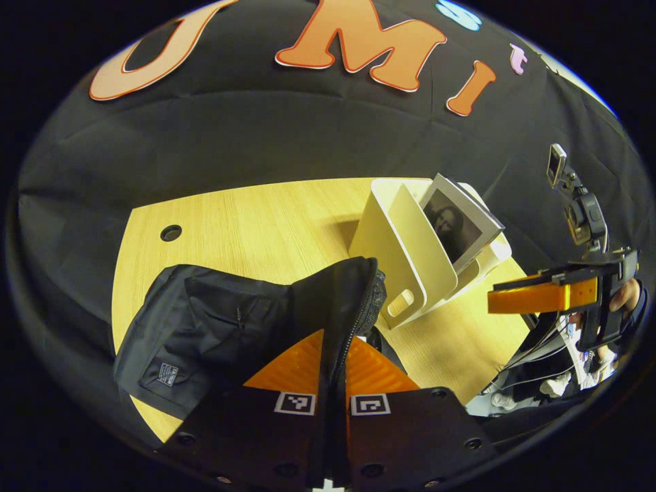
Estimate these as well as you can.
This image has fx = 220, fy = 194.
Give the pixel coordinates of a black schoolbag. <216, 335>
Which is the closer of the two, the light wooden counter at <250, 219> or the surface at <378, 209>? The surface at <378, 209>, by the look of it.
